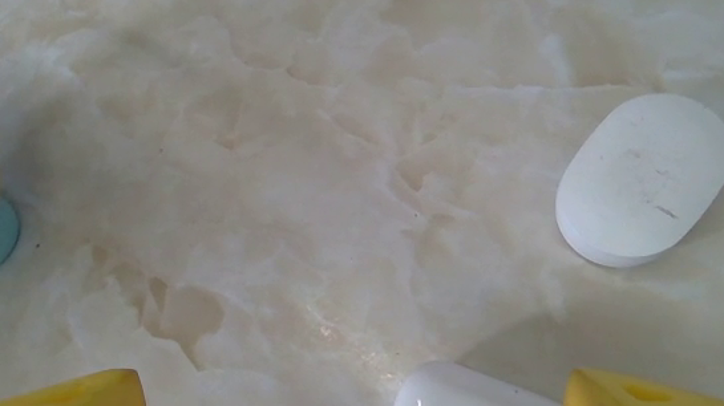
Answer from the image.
> The white charging case seen at 652,166 — real length? Reply in plain English.
Maybe 6.1 centimetres.
> Find the distance between the white charging case seen at 652,166 and the camera. Reply in plain English.
I'd say 16.1 centimetres.
> To pick up the white charging case seen at 652,166, how wide is it across? Reply in plain English.
Around 4.0 centimetres, I'd say.
